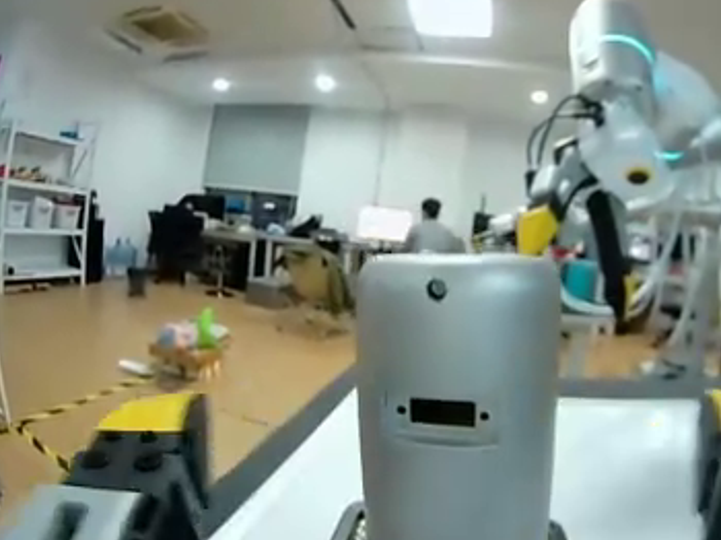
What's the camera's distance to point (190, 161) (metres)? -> 5.59m
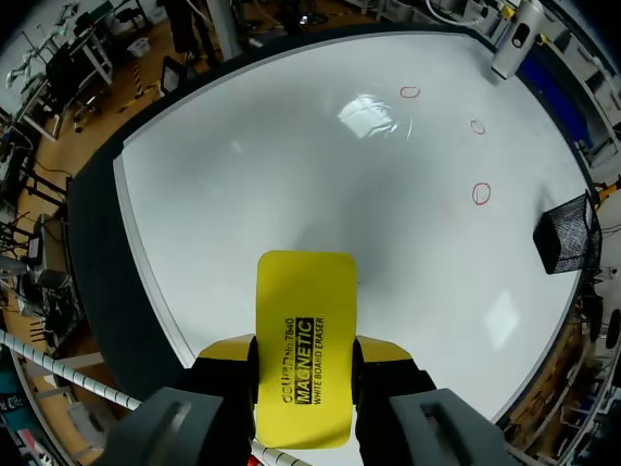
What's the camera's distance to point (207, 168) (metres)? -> 0.21m
